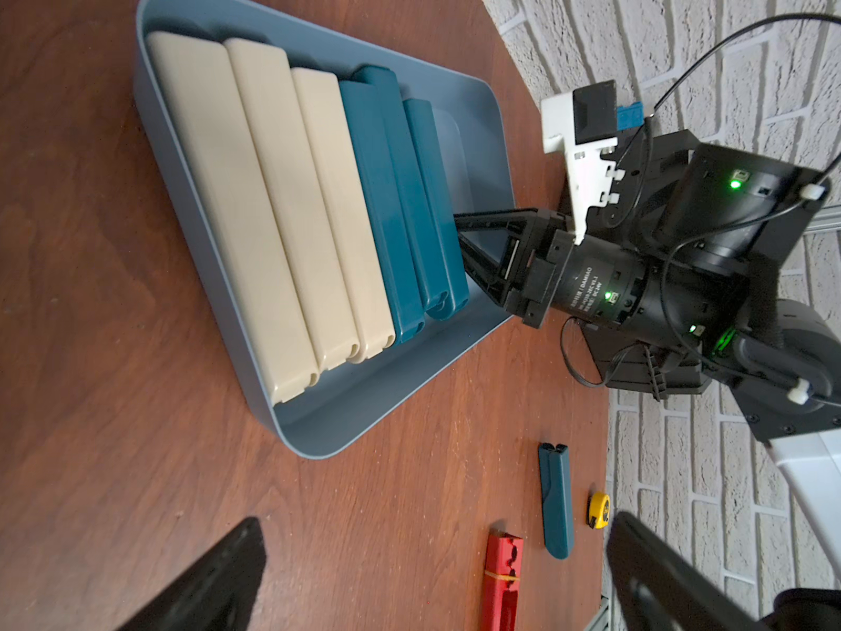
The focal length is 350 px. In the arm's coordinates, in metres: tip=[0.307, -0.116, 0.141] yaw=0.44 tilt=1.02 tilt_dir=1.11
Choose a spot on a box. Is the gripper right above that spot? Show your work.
Box: at (359, 415)
Spot straight below the gripper: (230, 448)
Gap right in the image ≈ 0.052 m
Gap up in the image ≈ 0.012 m
Image right, in the arm's axes = (cos(yaw), sin(yaw)) = (cos(0.44), sin(0.44)) = (0.905, 0.426)
Image up, in the arm's axes = (-sin(yaw), cos(yaw)) = (-0.426, 0.905)
Move = gap right × image right + gap up × image up = 0.052 × (0.905, 0.426) + 0.012 × (-0.426, 0.905) = (0.042, 0.033) m
Goal = tip + move = (0.307, -0.116) + (0.042, 0.033) = (0.349, -0.083) m
Length of the move = √(0.042² + 0.033²) = 0.053 m
Lined up (within 0.02 m)? 0.053 ≥ 0.02, so no
